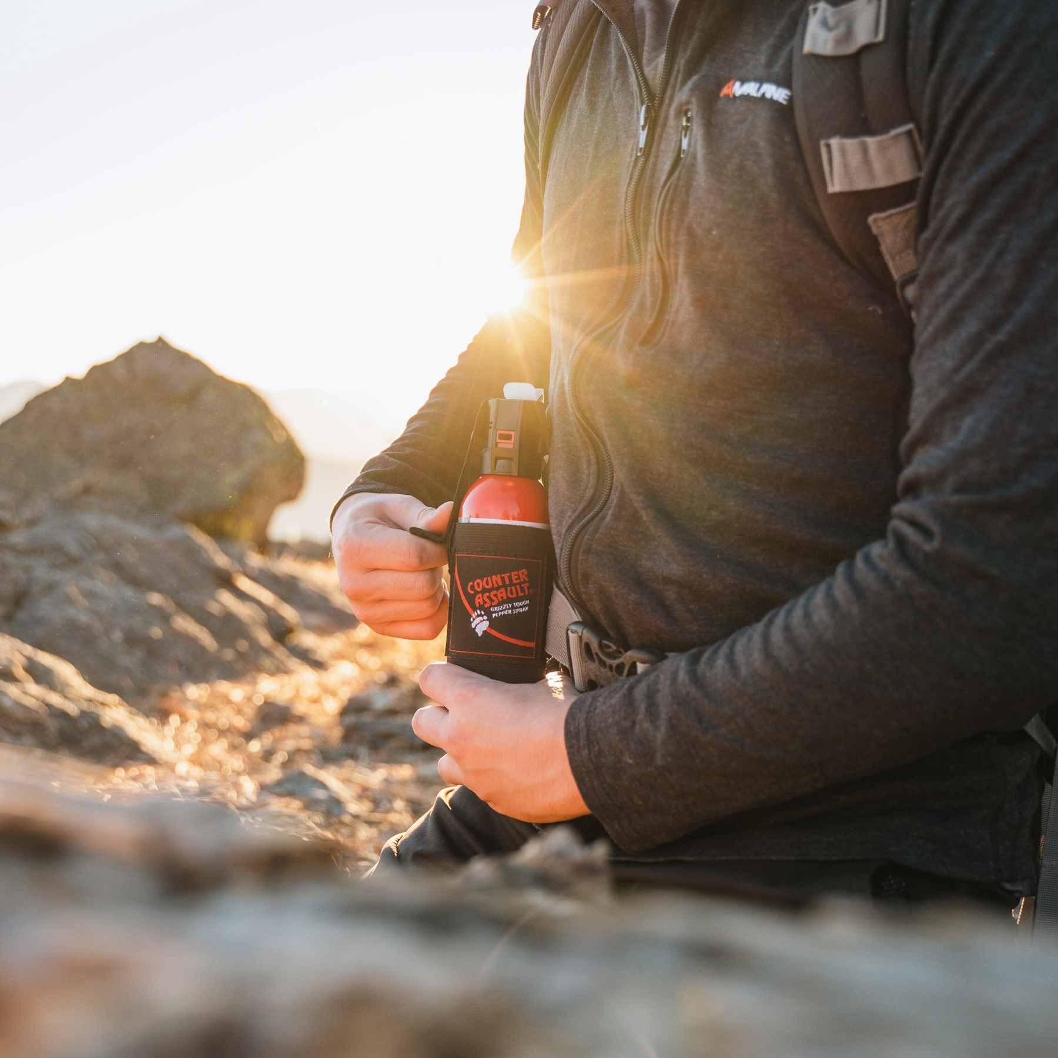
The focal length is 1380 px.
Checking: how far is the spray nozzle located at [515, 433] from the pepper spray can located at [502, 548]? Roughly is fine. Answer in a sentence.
Measured in 3D, the distance from the spray nozzle located at [515, 433] to the pepper spray can located at [502, 548] is 4 inches.
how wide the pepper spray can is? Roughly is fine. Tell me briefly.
The width of the pepper spray can is 3 inches.
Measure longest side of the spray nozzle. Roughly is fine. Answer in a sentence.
The span of the spray nozzle along its longest direction is 3 inches.
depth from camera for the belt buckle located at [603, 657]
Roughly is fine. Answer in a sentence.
The camera depth at the belt buckle located at [603, 657] is 39 inches.
